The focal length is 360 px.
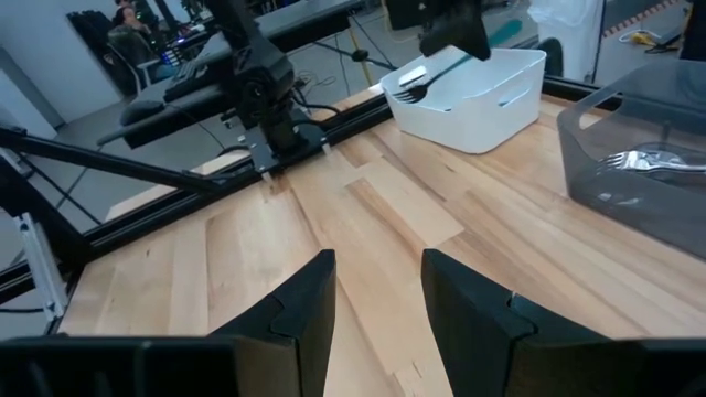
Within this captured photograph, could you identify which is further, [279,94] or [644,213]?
[279,94]

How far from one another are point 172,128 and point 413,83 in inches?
27.12

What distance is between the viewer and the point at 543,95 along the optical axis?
20.28 inches

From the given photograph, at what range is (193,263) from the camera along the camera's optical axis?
0.457 m

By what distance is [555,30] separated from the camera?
1954 millimetres

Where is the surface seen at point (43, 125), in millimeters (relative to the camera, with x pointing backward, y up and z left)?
(-4377, 931, 3784)

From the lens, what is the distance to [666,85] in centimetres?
33.5

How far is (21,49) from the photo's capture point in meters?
4.140

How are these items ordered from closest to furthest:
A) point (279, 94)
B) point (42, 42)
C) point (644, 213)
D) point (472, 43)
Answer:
point (644, 213) → point (472, 43) → point (279, 94) → point (42, 42)

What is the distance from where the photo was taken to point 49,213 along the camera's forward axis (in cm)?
49.4

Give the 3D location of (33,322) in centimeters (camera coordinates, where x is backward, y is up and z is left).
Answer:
(-46.1, -15.9, 41.1)

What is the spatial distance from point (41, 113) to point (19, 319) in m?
5.294

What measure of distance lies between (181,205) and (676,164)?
59.9 centimetres

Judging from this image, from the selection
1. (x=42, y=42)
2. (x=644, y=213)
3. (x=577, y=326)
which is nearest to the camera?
(x=577, y=326)

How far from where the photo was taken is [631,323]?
0.782 feet

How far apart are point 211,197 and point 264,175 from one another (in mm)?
92

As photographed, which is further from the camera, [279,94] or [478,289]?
[279,94]

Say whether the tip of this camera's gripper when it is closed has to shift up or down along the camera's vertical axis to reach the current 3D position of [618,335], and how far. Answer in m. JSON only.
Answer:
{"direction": "down", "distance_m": 0.071}

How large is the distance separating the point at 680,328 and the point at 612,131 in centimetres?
20.4

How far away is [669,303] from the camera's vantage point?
240mm

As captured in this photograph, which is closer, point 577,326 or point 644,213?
point 577,326

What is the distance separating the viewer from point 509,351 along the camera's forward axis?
0.062 m

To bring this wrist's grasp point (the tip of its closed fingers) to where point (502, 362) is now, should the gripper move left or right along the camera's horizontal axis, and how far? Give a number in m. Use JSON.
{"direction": "right", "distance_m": 0.017}

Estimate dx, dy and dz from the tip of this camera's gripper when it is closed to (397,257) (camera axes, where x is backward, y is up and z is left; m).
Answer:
(-0.245, -0.038, -0.037)

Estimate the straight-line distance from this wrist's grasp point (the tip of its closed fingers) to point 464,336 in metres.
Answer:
0.036

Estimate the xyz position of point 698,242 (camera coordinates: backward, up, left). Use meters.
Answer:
(-0.251, -0.029, -0.247)

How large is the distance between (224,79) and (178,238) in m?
0.590
